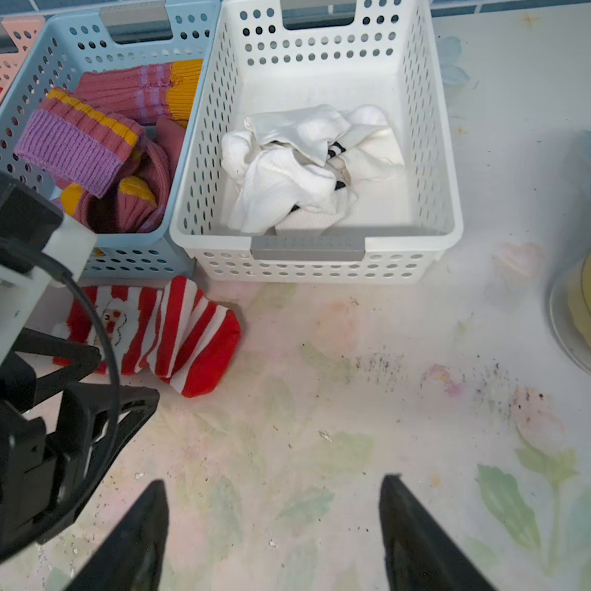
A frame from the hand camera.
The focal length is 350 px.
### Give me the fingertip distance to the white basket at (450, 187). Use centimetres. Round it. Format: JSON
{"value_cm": 24}

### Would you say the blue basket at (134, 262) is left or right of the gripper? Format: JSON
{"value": "left"}

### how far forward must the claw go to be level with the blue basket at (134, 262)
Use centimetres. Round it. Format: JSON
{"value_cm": 23}

